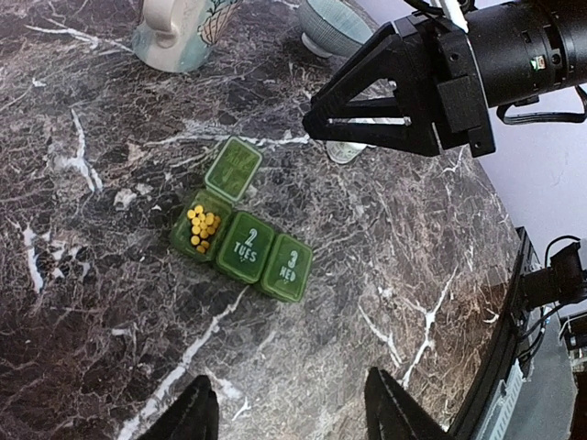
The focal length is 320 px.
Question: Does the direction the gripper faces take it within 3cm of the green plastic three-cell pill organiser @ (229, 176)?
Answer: no

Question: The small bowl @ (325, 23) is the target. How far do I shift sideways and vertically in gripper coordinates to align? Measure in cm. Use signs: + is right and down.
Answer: 4.0, -16.6

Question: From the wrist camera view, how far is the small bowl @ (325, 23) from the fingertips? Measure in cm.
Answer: 34.8

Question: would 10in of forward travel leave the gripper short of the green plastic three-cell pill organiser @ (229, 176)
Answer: no

